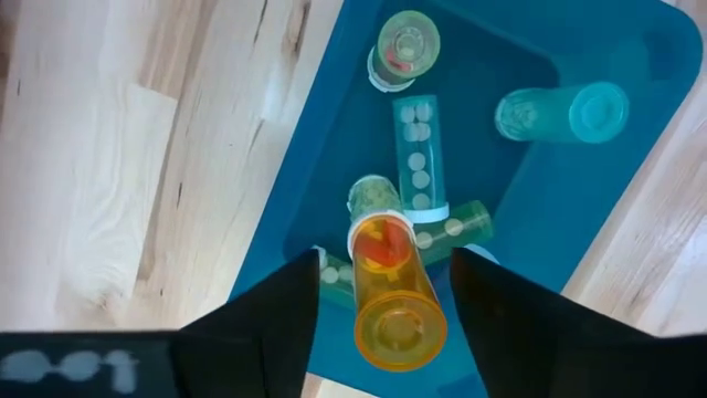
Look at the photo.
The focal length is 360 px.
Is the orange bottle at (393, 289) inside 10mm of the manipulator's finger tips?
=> no
